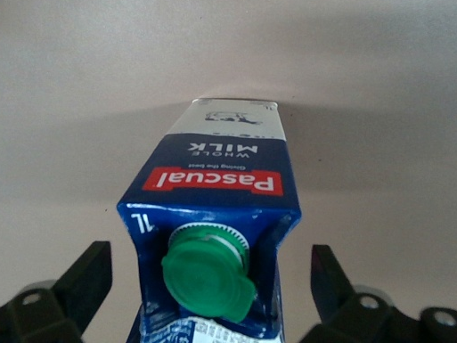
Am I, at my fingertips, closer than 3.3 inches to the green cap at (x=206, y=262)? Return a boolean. True
